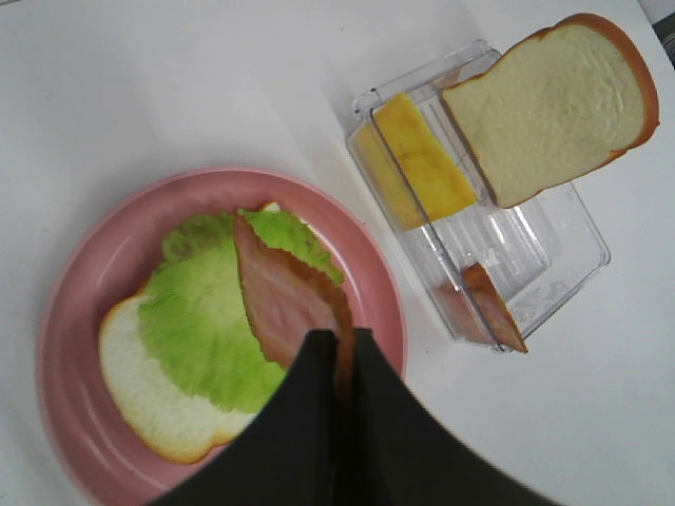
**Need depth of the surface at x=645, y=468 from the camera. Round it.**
44 cm

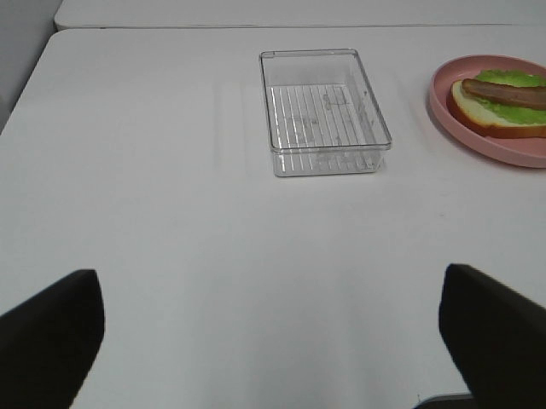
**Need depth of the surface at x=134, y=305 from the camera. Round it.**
38 cm

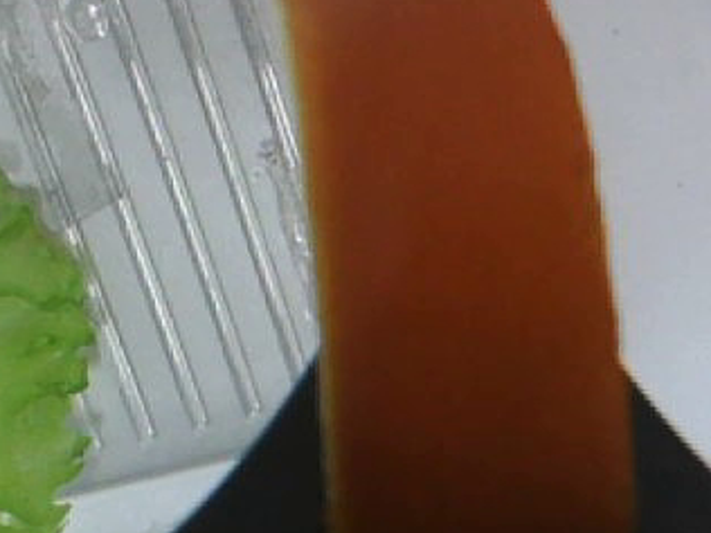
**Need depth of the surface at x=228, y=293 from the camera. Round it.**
22 cm

